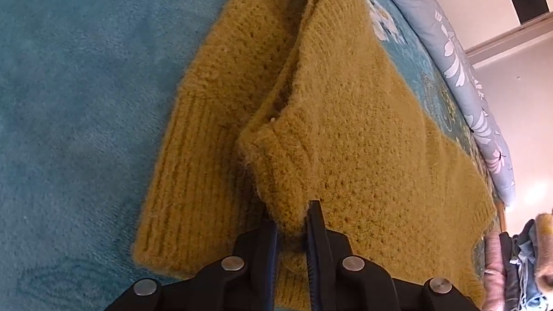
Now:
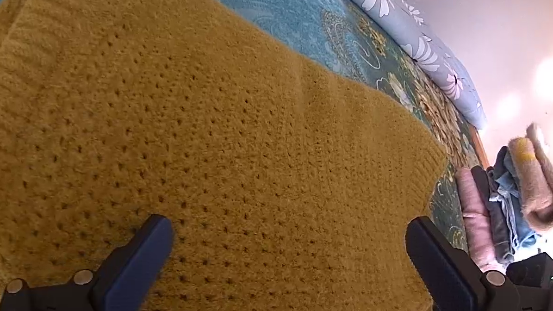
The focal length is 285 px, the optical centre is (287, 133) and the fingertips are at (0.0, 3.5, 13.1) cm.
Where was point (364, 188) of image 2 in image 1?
[449, 218]
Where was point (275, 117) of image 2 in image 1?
[417, 152]
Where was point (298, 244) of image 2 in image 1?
[423, 239]
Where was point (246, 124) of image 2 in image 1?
[407, 151]
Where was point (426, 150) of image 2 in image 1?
[483, 203]
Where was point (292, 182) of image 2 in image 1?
[422, 199]
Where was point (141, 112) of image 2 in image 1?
[365, 123]
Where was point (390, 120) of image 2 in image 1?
[466, 174]
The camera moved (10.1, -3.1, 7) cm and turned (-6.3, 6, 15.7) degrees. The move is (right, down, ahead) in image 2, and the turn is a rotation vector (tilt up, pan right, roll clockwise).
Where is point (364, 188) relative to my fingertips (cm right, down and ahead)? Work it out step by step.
Match in image 1: (449, 218)
Lens distortion: too large to triangulate
Depth by eye ~ 21.1 cm
Right of the camera ~ 5.9 cm
Down from the camera ~ 4.2 cm
Offset = (right, down, depth) - fingertips = (5.9, 4.2, 21.1) - (0.0, 3.5, 13.1) = (5.9, 0.7, 8.0) cm
If I closed now, would that point be between the fingertips? no
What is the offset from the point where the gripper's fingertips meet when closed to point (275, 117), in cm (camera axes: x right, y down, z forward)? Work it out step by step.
Match in image 1: (417, 152)
Lens distortion: too large to triangulate
Depth by eye ~ 19.0 cm
Right of the camera = (x - centre x) * depth / focal length = (275 - 287) * 19.0 / 285 = -0.8 cm
Down from the camera = (y - centre y) * depth / focal length = (117 - 133) * 19.0 / 285 = -1.1 cm
Offset = (right, down, depth) - fingertips = (-0.8, -1.1, 19.0) - (0.0, 3.5, 13.1) = (-0.8, -4.6, 5.9) cm
If I closed now, would that point be between the fingertips? no
